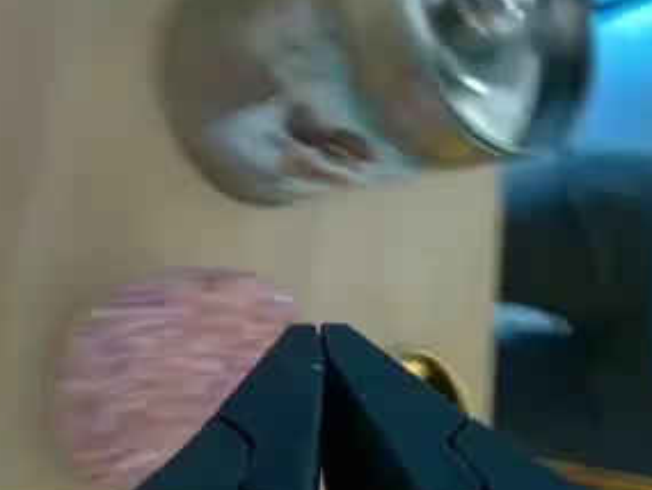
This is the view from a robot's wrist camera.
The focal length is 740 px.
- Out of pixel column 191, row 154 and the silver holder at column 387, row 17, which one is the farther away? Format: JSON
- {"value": "pixel column 191, row 154"}
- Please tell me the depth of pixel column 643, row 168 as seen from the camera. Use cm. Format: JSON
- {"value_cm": 85.3}
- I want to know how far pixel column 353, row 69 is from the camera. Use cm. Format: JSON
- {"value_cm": 17.4}
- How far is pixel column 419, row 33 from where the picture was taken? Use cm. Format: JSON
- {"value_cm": 16.0}
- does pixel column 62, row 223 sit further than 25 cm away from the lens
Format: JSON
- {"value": false}
